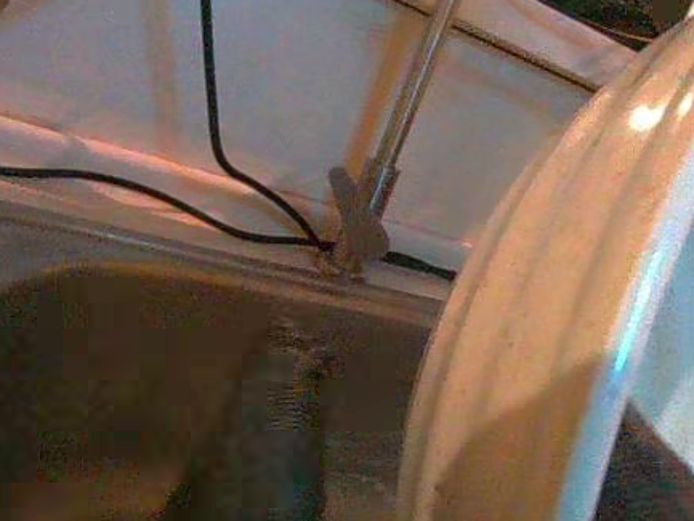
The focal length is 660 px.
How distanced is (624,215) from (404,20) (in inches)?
17.71

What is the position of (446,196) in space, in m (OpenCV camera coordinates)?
(0.086, -0.054, 0.565)

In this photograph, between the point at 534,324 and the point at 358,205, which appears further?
the point at 358,205

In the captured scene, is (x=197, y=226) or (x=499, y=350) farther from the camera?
(x=197, y=226)

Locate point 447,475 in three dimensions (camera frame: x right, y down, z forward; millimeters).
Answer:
(11, 23, 68)

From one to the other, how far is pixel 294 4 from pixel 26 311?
26.6 centimetres

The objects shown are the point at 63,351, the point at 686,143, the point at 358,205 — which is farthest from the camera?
the point at 358,205

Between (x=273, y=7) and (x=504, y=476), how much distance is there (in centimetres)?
43.8

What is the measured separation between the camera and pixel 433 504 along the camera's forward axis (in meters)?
0.069

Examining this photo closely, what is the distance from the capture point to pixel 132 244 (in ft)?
1.345

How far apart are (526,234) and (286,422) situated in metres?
0.034

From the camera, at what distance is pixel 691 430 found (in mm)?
139

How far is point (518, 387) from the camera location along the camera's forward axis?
0.208ft

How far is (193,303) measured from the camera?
0.416 meters

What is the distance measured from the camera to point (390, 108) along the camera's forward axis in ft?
1.640

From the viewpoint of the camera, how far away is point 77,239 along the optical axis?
389mm

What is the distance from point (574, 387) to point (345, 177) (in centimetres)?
38.8

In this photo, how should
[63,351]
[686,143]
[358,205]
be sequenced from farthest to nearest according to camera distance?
[358,205], [63,351], [686,143]

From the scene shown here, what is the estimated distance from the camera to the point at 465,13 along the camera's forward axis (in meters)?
0.479

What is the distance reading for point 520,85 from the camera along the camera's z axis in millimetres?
539

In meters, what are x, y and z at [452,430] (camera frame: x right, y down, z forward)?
(0.012, 0.019, 0.070)

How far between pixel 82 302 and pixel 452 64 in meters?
0.323
